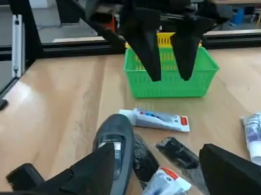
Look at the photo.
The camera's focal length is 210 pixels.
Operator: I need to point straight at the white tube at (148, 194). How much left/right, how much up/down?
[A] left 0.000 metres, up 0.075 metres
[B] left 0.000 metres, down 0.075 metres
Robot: B
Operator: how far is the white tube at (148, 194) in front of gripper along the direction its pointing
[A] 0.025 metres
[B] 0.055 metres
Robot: B
